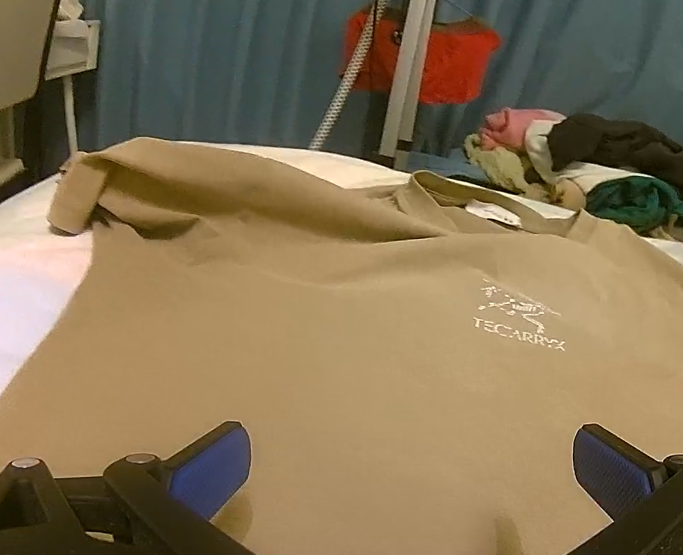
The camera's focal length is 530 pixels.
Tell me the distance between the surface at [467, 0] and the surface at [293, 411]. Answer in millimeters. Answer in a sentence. The distance separating the surface at [467, 0] and the surface at [293, 411] is roughly 1514 mm.
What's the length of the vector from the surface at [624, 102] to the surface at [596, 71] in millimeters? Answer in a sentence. From the surface at [624, 102] to the surface at [596, 71] it is 139 mm.
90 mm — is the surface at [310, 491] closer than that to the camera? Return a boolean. False
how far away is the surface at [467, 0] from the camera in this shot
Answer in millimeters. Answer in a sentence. In this image, the depth of the surface at [467, 0] is roughly 1389 mm.
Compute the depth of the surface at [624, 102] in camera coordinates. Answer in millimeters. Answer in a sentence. From where the picture was taken, the surface at [624, 102] is about 1436 mm away.
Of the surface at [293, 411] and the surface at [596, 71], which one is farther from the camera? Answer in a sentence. Between the surface at [596, 71] and the surface at [293, 411], the one lying at greater depth is the surface at [596, 71].
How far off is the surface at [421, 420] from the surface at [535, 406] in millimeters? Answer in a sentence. A straight line from the surface at [535, 406] to the surface at [421, 420] would be 62 mm long.
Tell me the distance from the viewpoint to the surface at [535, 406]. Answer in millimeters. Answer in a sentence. The surface at [535, 406] sits 245 mm from the camera.
